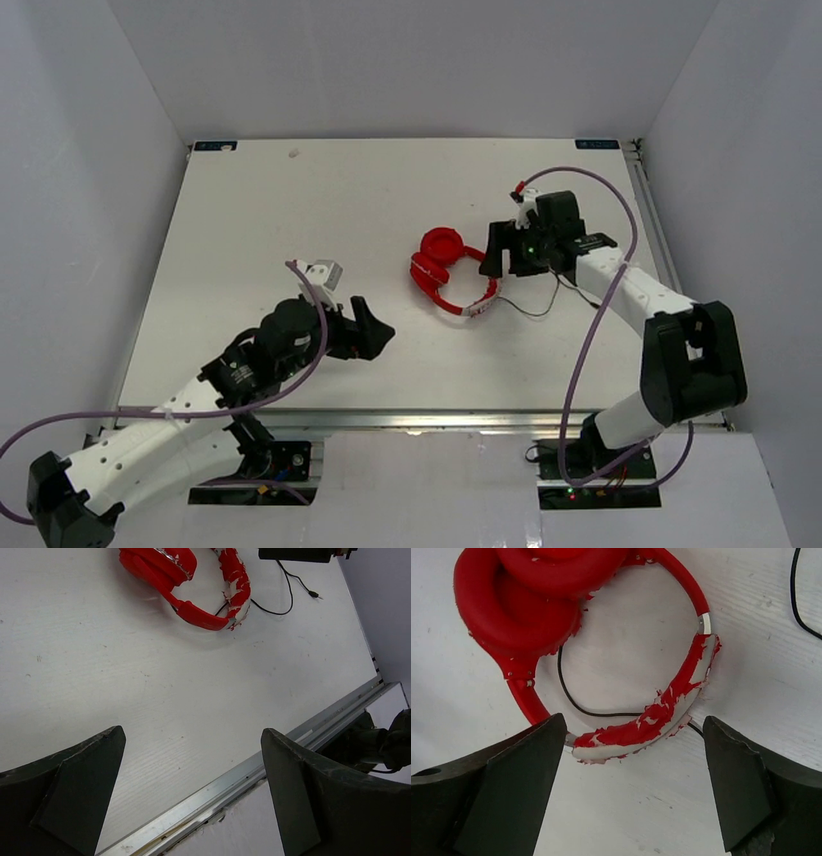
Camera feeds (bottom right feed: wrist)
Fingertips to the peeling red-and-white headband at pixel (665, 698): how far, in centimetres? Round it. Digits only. 6
